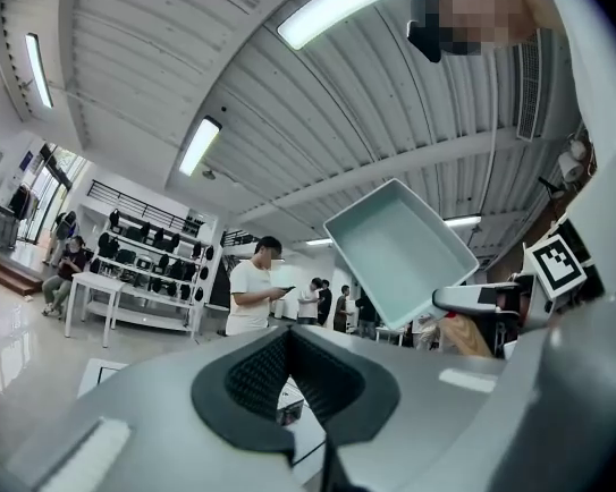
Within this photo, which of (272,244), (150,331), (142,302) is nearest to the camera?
(272,244)

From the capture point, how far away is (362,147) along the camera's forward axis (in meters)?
1.916

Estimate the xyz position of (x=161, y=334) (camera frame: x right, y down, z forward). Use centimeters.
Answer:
(-255.8, 161.7, 221.0)

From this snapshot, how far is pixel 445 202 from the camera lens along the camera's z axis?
261.1 centimetres

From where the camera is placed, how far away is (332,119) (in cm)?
160.2

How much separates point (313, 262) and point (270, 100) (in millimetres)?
5089

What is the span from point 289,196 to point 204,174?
1485 mm

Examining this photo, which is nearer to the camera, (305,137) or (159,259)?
(305,137)

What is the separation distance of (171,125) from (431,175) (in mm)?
3649

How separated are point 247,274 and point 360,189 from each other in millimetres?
2253

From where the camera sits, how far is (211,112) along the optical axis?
149.9 cm

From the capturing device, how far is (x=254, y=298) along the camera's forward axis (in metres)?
1.292

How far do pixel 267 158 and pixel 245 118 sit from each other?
2.212ft

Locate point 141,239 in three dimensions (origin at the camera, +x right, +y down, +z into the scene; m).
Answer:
(-2.864, -0.100, 2.173)

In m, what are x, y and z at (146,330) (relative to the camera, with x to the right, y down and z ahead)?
(-2.795, 1.526, 2.080)

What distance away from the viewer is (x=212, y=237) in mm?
3678

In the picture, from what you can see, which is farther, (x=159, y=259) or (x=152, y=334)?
(x=159, y=259)

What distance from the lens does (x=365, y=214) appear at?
0.294m

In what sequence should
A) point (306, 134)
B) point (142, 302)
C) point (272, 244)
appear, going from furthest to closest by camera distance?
point (142, 302), point (306, 134), point (272, 244)

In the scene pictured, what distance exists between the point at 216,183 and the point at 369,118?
281.0cm

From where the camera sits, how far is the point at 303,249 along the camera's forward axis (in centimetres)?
588.9

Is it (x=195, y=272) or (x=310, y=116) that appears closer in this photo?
(x=310, y=116)

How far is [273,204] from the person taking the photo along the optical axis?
124.14 inches
